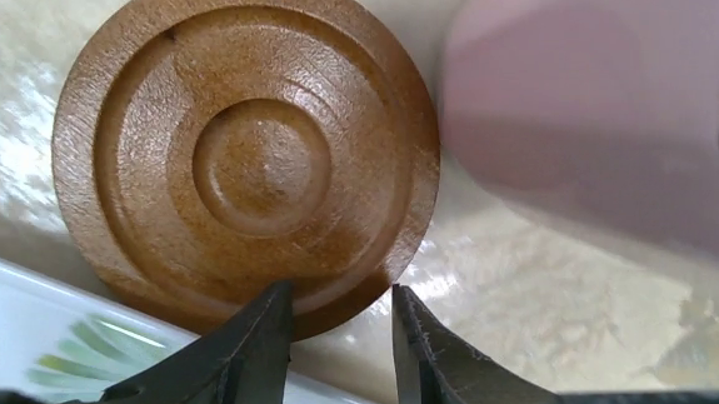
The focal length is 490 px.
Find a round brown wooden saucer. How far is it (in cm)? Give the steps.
Pixel: (246, 140)
Edges: (53, 138), (438, 163)
Span in pixels = sqrt((438 - 53)**2 + (163 - 138)**2) = 386 px
True span ~ 11.0 cm
Depth = focal length * true span / span in pixels = 490 * 11.0 / 386 = 14.0 cm
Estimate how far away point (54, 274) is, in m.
0.140
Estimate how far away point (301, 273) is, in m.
0.152
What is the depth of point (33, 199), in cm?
13.5
